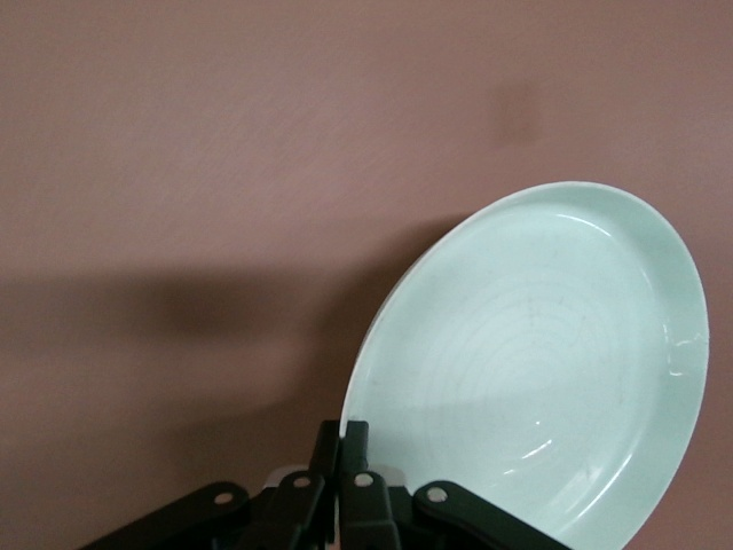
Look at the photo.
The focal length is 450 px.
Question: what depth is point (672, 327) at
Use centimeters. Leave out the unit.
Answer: 20.3

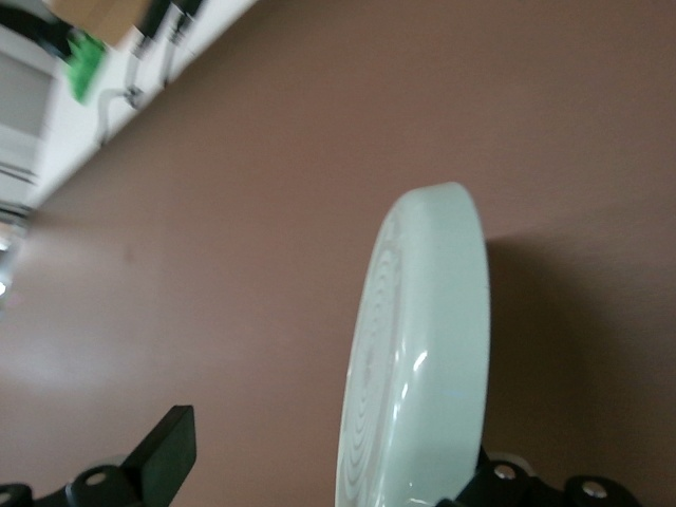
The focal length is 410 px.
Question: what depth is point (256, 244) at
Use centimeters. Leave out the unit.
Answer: 40.0

